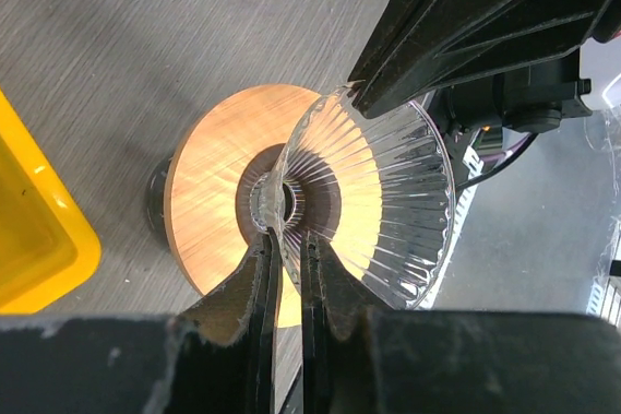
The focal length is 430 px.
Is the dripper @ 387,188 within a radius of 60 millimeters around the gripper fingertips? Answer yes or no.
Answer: No
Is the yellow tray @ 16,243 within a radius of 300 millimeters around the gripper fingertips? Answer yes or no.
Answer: Yes
